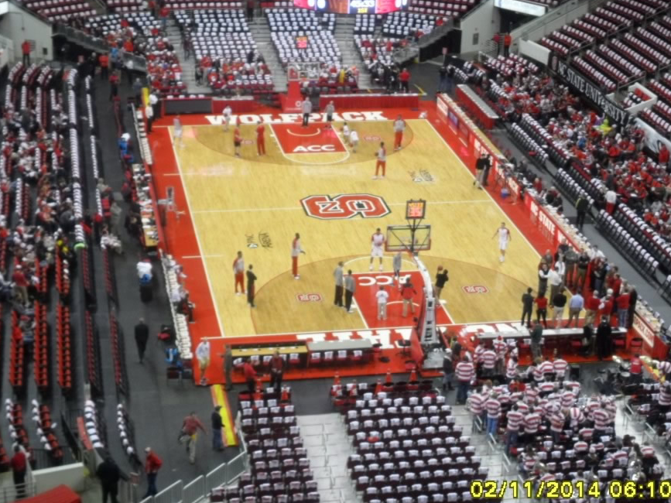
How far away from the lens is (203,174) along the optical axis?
43246 mm

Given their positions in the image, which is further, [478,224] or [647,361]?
[478,224]

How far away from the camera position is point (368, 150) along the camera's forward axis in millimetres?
46204

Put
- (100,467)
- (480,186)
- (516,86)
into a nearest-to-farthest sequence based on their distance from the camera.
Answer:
(100,467) < (480,186) < (516,86)

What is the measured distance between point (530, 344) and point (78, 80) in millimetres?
27178

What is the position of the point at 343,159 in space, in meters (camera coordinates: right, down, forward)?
(0.29, -3.42, 45.27)

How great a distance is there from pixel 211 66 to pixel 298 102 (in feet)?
15.0

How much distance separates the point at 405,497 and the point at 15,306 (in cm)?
1186

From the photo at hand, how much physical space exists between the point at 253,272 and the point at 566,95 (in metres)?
19.1

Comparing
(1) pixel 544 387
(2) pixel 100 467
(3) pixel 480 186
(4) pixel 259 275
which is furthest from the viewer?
(3) pixel 480 186

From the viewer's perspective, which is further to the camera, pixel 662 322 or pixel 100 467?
pixel 662 322

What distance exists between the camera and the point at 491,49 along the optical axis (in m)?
56.2

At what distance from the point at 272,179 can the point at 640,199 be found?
41.3 ft

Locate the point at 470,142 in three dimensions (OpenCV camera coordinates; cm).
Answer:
(512, -416, 4649)

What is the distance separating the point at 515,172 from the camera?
137 feet

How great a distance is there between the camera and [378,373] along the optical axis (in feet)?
99.8

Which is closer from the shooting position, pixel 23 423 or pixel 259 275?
pixel 23 423

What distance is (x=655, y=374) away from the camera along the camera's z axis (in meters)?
29.8

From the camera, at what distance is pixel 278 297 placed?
112ft

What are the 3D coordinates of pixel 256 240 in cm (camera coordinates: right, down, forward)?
(-244, -35, 3783)

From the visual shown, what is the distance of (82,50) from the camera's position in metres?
53.3

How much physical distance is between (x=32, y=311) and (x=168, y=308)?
13.0ft

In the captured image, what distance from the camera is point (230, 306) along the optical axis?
110 ft
